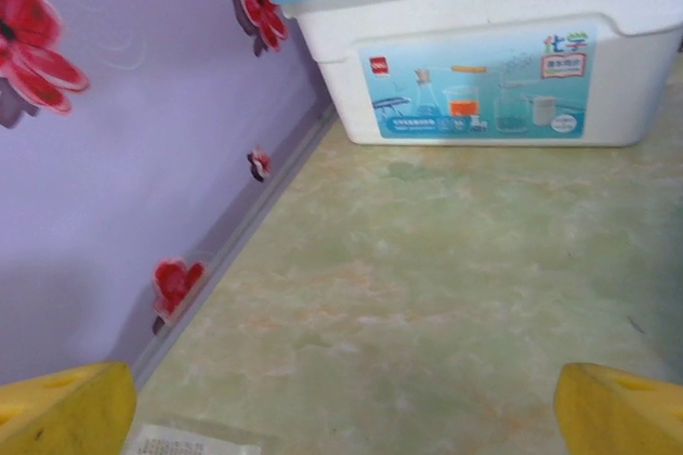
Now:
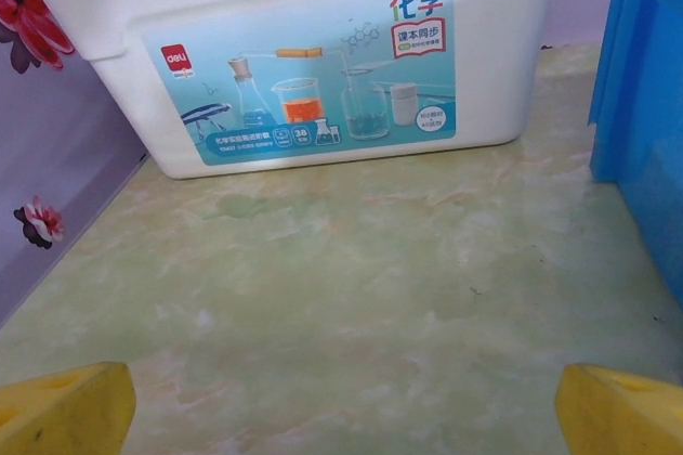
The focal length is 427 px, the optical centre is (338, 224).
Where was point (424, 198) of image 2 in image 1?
[546, 184]
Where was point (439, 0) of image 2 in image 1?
[584, 41]
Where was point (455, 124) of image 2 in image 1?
[582, 128]
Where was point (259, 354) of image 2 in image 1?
[418, 271]
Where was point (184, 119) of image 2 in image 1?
[374, 105]
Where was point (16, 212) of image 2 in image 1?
[248, 156]
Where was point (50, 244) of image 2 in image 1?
[263, 179]
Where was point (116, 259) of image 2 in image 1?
[320, 198]
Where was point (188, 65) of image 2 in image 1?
[386, 71]
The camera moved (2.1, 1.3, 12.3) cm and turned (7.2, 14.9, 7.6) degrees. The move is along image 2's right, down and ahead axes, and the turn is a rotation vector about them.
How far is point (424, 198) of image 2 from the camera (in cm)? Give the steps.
In image 1: (546, 184)
Lens distortion: small
Without the rotation = (546, 184) rotated by (-7.2, -14.9, -7.6) degrees = (418, 221)
Shift in y = 221 - 198 = 23 px
Pixels from centre = 221 - 224 = -3 px
Depth = (focal length · move down - pixels from centre · move ahead) / shift = (427 · 1.3 - (-3) · 12.3) / 23 = (555.1 - (-36.9)) / 23 = 592 / 23 = 25.7 cm
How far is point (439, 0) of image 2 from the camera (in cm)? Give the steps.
In image 1: (584, 41)
Lens distortion: small
Without the rotation = (584, 41) rotated by (-7.2, -14.9, -7.6) degrees = (427, 96)
Shift in y = 96 - 0 = 96 px
Pixels from centre = 96 - 224 = -128 px
Depth = (focal length · move down - pixels from centre · move ahead) / shift = (427 · 1.3 - (-128) · 12.3) / 96 = (555.1 - (-1574.4)) / 96 = 2129.5 / 96 = 22.2 cm
